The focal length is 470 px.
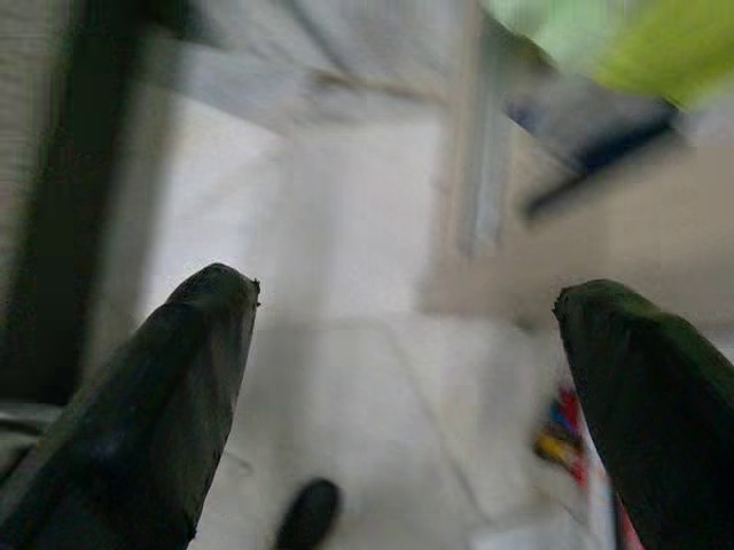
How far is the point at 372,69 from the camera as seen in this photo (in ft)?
2.494

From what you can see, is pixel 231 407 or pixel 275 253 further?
pixel 275 253

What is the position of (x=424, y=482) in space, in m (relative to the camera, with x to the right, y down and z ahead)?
(0.082, 0.304, 0.672)

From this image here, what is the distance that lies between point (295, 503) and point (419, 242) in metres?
0.407

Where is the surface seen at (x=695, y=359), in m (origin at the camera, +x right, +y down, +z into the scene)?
(0.047, 0.013, 0.067)

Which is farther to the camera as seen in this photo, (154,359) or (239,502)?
(239,502)

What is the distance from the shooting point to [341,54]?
29.81 inches

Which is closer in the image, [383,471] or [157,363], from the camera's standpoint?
[157,363]

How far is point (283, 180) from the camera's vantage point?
0.701m

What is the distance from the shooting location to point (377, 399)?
26.45 inches

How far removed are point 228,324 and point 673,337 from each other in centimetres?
7.1

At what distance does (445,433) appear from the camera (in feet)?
2.250

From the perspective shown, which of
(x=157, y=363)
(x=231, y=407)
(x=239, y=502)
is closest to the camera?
(x=157, y=363)

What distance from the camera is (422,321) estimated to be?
69.8cm

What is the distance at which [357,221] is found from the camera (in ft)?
2.315

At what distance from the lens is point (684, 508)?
2.60 inches

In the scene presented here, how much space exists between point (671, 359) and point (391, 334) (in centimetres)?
62.4

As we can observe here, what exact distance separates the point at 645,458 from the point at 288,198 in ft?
2.157

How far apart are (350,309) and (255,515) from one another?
0.300 m

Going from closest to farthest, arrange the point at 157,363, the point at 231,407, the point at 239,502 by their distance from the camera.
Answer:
the point at 157,363 < the point at 231,407 < the point at 239,502

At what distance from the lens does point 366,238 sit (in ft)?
2.306

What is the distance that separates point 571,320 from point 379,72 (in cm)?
74.0

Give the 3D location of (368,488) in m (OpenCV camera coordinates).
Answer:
(0.001, 0.305, 0.656)
